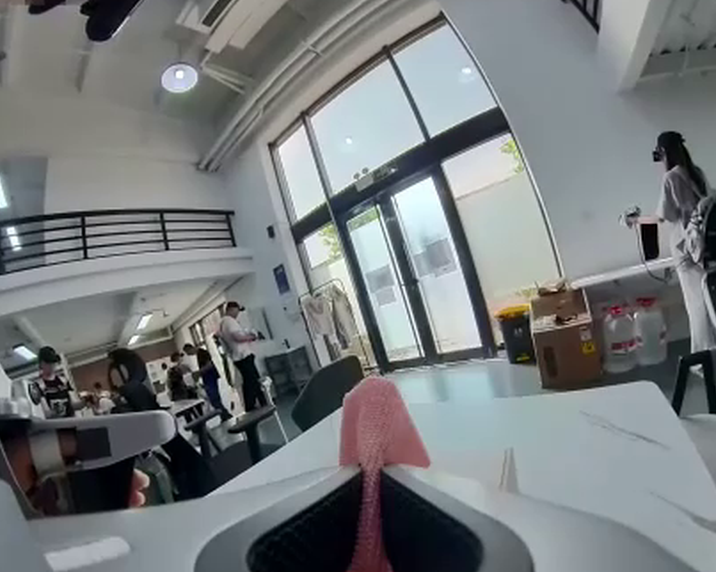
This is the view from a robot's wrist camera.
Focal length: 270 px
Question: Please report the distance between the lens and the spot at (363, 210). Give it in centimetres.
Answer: 363.6cm.

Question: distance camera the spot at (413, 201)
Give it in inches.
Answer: 126.7in.

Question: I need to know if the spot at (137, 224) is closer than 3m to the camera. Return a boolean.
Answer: False

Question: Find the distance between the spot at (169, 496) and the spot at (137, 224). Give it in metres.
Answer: 4.211m.

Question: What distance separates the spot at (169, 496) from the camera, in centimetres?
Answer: 82.6cm.

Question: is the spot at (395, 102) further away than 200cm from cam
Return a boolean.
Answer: True

